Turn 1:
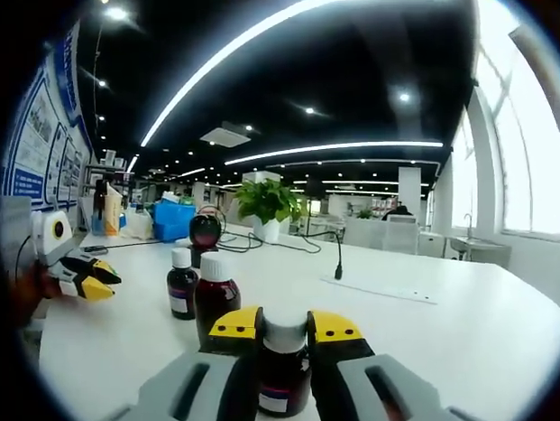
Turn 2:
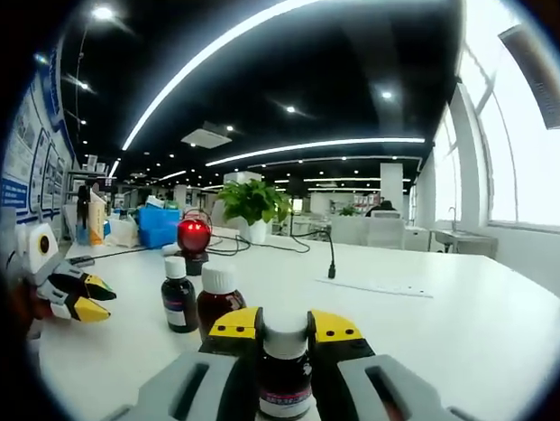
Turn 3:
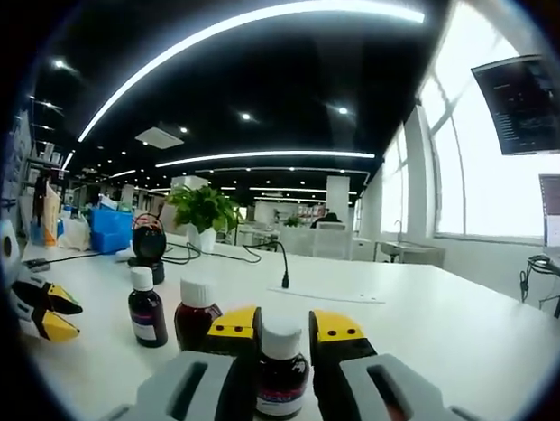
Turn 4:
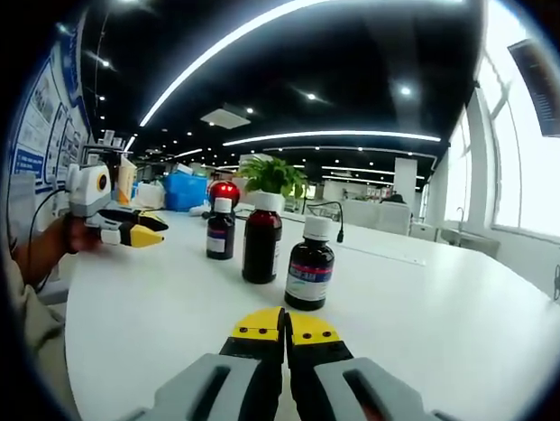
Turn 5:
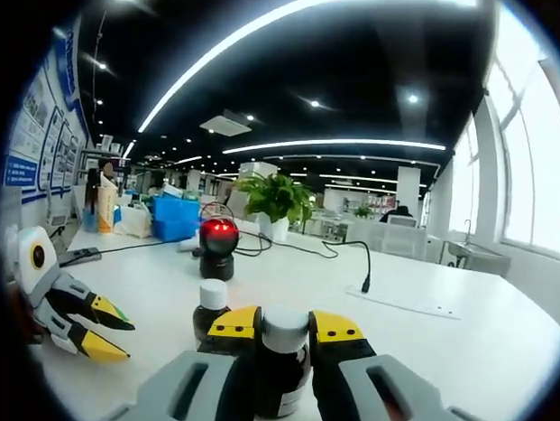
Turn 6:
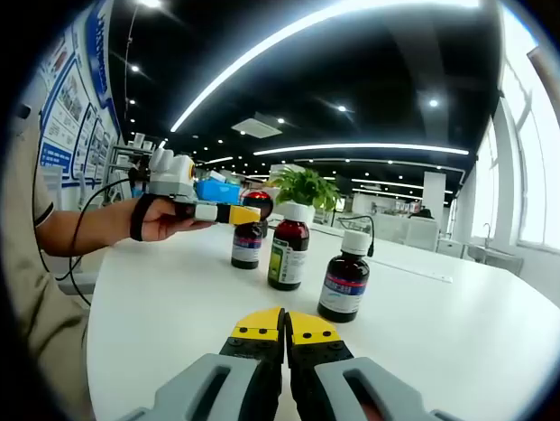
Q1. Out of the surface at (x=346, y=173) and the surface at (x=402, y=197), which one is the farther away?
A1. The surface at (x=346, y=173)

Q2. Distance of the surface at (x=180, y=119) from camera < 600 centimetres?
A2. Yes

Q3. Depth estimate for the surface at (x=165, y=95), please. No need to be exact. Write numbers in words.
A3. Three hundred four centimetres

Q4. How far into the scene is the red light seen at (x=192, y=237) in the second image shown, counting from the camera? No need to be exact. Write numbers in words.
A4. Forty-two centimetres

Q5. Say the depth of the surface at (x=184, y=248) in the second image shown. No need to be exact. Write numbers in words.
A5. Forty-one centimetres

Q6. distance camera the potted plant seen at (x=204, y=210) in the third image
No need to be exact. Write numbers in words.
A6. Eighty-one centimetres

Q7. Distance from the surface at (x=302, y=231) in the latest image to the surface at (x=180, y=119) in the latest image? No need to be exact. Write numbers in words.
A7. Five hundred eighteen centimetres

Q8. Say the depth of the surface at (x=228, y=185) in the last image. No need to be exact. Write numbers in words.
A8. Seventy-nine centimetres

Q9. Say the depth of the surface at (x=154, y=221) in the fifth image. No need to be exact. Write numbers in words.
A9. Fifty-six centimetres

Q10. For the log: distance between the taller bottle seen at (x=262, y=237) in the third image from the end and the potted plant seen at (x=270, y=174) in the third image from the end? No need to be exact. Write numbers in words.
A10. Seventy-six centimetres

